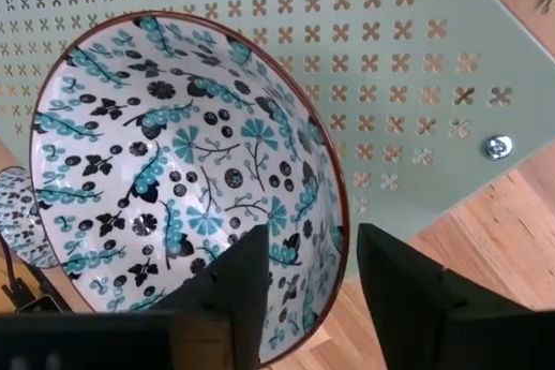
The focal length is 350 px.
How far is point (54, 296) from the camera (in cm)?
48.2
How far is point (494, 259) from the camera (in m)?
0.275
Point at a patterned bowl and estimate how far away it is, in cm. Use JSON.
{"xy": [14, 209], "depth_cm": 41.3}
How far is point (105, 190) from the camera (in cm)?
14.2
